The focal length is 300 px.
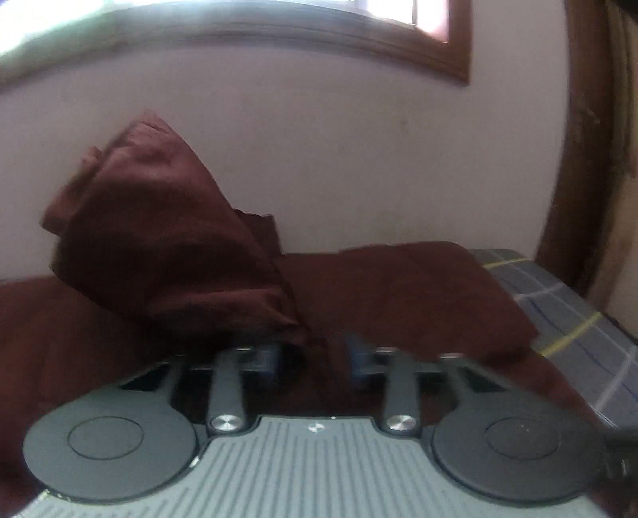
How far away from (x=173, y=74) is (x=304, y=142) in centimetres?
23.0

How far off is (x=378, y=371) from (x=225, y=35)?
18.05 inches

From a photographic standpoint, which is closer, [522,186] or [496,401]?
[496,401]

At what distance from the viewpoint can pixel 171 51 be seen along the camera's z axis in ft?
0.997

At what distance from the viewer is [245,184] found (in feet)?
1.418

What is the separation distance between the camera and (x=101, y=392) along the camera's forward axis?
61 mm

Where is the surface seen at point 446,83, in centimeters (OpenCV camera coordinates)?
(25.0, -35.4, 45.8)

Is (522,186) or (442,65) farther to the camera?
(522,186)

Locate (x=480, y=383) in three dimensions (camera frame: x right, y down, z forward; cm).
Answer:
(5.2, 3.7, 7.9)

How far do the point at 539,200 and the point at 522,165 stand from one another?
0.150m

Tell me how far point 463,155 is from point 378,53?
27.4cm

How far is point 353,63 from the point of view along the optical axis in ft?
1.309

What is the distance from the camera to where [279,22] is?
0.335 metres

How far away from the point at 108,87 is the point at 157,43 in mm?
95

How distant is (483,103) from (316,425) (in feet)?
2.249

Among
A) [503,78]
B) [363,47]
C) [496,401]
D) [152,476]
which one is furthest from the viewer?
[503,78]

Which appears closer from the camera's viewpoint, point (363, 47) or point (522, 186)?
point (363, 47)

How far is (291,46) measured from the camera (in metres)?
0.359

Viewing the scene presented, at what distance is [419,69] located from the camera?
0.433m

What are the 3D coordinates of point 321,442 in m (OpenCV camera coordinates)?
(0.001, 0.038, 0.056)

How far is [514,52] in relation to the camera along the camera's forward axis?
0.457 metres

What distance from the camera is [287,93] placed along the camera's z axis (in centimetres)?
39.1

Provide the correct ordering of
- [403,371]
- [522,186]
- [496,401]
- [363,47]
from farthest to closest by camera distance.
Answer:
1. [522,186]
2. [363,47]
3. [403,371]
4. [496,401]
